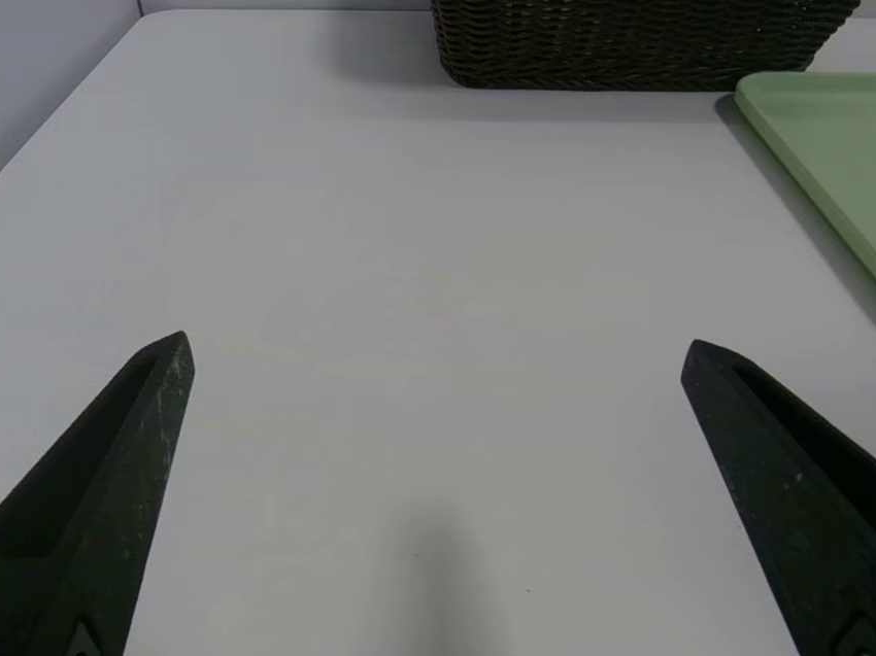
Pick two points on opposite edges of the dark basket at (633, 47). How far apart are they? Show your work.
True size ≈ 24.0 cm
Opposite edges: (437, 46), (821, 46)
Size in the image = 821 - 437 = 384 px
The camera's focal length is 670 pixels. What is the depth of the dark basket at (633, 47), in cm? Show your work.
Depth = focal length * true size / size in the image = 670 * 24.0 / 384 = 41.9 cm
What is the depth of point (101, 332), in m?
0.27
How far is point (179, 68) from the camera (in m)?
0.46
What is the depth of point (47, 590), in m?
0.07
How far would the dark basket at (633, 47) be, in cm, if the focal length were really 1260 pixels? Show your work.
Depth = focal length * true size / size in the image = 1260 * 24.0 / 384 = 78.8 cm
